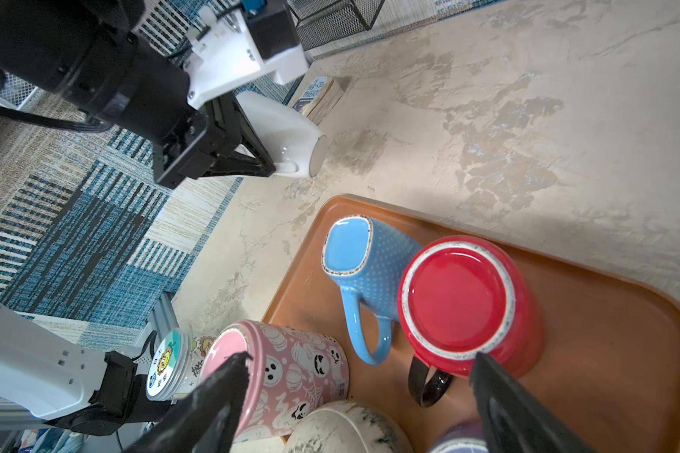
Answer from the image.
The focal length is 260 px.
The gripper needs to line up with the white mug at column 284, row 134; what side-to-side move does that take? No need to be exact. About 8 cm left.
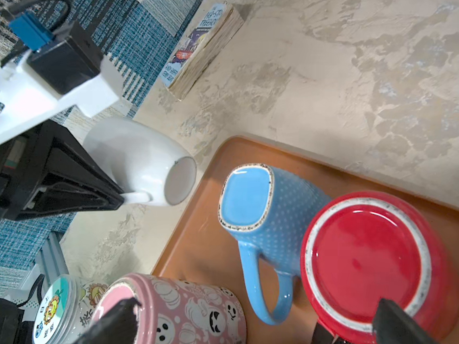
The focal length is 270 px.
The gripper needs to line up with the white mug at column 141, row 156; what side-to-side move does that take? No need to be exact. About 11 cm left.
